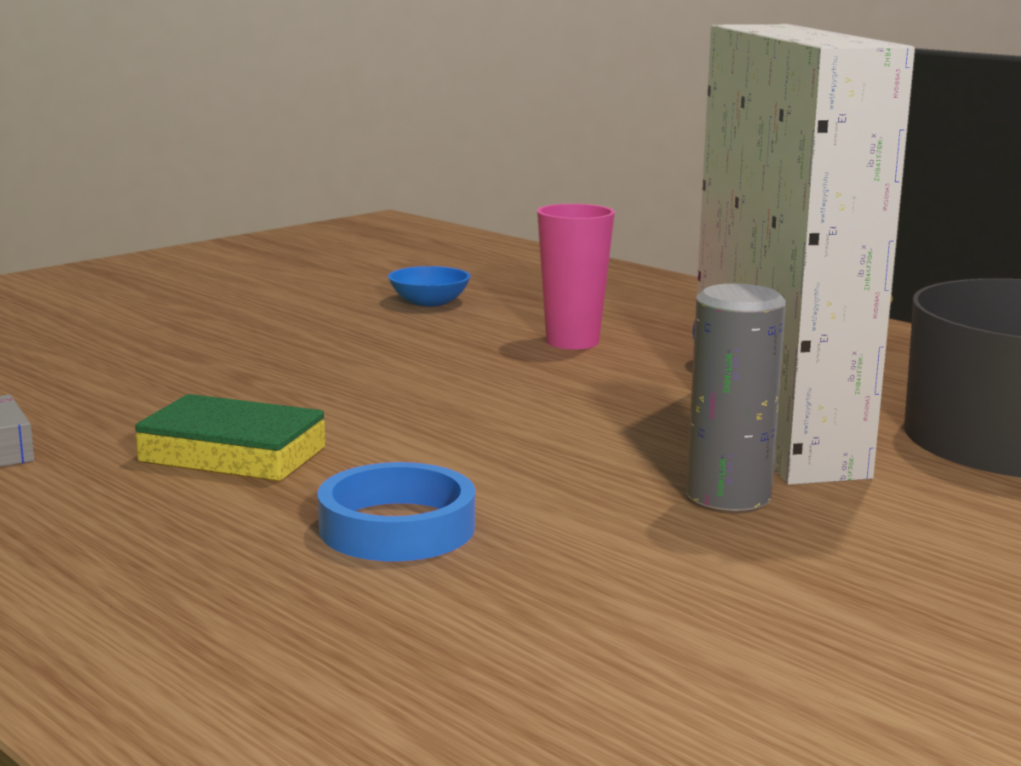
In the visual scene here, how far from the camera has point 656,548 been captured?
0.818m

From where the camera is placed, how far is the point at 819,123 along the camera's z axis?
84.2 centimetres

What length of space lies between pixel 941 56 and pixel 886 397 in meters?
1.266

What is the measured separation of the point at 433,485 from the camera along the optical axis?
869 millimetres

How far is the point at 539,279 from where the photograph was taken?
4.712 feet

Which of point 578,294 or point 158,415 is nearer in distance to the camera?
point 158,415

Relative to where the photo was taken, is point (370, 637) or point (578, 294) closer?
point (370, 637)

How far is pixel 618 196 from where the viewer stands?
4.029 metres

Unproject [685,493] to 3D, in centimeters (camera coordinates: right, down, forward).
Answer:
(11.1, 7.0, 89.9)

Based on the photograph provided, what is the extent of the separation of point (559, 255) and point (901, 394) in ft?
0.972

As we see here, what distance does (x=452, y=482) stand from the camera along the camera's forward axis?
0.855 metres

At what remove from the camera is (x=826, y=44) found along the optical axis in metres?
0.845

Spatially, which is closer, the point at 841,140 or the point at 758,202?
the point at 841,140

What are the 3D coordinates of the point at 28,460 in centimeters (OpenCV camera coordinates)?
(-31.9, 5.2, 93.7)

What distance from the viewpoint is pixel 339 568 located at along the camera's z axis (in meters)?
0.789

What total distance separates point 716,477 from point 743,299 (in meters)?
0.110

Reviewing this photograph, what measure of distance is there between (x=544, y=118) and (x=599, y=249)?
110.42 inches
